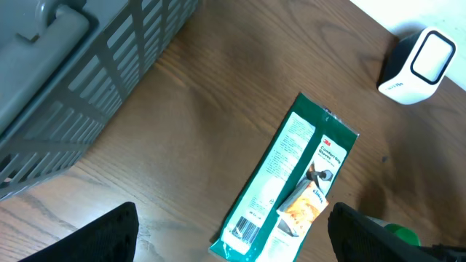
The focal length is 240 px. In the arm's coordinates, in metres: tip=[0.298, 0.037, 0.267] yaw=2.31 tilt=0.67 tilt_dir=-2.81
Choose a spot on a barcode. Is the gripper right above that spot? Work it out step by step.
Barcode: at (245, 232)
Where the gripper would land: (178, 179)
Gap right in the picture ≈ 0.101 m
Gap up in the picture ≈ -0.080 m
Picture right, in the arm's axes = (cos(yaw), sin(yaw)) = (cos(2.31), sin(2.31)) = (-0.674, 0.739)
Picture up, in the arm's axes = (-sin(yaw), cos(yaw)) = (-0.739, -0.674)
Move = gap right * picture right + gap up * picture up = 0.101 * (-0.674, 0.739) + (-0.080) * (-0.739, -0.674) = (-0.009, 0.129) m
Goal = tip + move = (0.298, 0.037) + (-0.009, 0.129) = (0.289, 0.166) m
Distance to move = sqrt((-0.009)^2 + 0.129^2) = 0.129 m
Lined up (within 0.02 m)? 0.129 >= 0.02, so no
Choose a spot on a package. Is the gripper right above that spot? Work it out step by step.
Package: at (304, 156)
Where the gripper would land: (178, 179)
Gap right in the picture ≈ 0.206 m
Gap up in the picture ≈ 0.039 m
Picture right, in the arm's axes = (cos(yaw), sin(yaw)) = (cos(2.31), sin(2.31)) = (-0.674, 0.739)
Picture up, in the arm's axes = (-sin(yaw), cos(yaw)) = (-0.739, -0.674)
Move = gap right * picture right + gap up * picture up = 0.206 * (-0.674, 0.739) + 0.039 * (-0.739, -0.674) = (-0.168, 0.126) m
Goal = tip + move = (0.298, 0.037) + (-0.168, 0.126) = (0.130, 0.163) m
Distance to move = sqrt((-0.168)^2 + 0.126^2) = 0.210 m
Lined up (within 0.02 m)? 0.210 >= 0.02, so no
